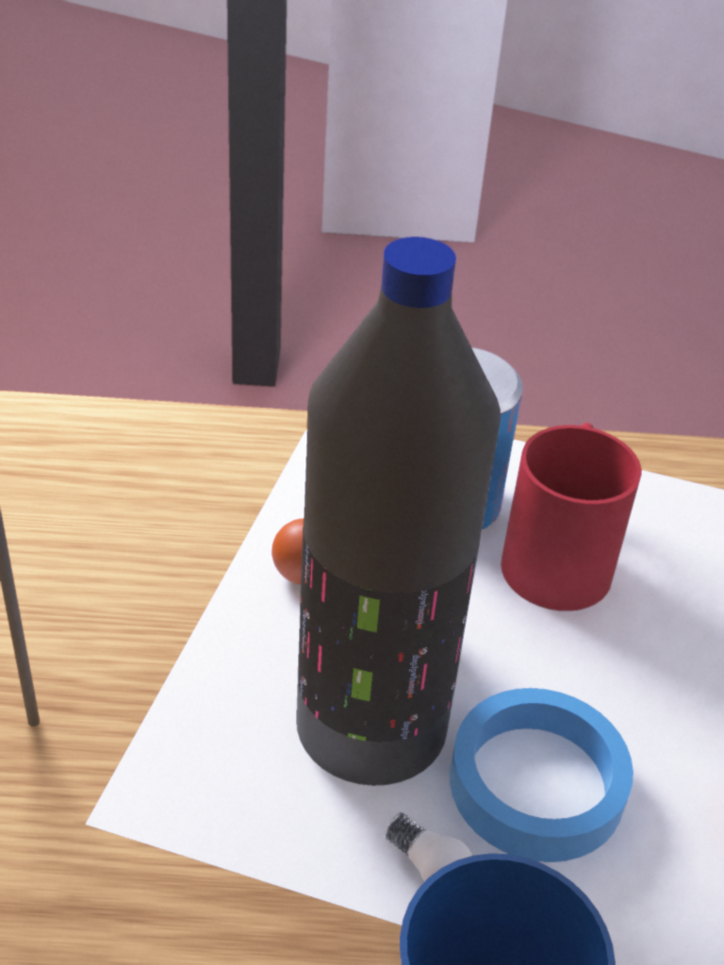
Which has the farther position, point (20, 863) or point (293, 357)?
point (293, 357)

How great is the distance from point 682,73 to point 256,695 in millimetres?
2706

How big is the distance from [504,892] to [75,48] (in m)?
3.269

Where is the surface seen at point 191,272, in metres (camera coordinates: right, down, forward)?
(-0.356, -0.438, 2.575)

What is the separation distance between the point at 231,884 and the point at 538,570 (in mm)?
272

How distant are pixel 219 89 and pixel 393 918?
2.939 m

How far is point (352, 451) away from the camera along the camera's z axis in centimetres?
53.2

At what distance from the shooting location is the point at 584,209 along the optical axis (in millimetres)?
2877

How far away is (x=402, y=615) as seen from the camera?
590 millimetres

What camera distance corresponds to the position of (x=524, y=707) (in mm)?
703

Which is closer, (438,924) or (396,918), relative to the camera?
(438,924)

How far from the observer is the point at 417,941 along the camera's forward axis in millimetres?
534

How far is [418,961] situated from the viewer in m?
0.543

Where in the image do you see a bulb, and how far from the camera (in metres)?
(424, 845), 0.629 metres

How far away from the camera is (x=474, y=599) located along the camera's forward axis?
0.792 metres

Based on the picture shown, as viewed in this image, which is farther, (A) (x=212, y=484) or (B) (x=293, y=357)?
(B) (x=293, y=357)

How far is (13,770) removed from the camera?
676mm

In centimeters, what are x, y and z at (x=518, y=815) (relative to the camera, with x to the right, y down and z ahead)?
(8.2, 17.4, 64.5)
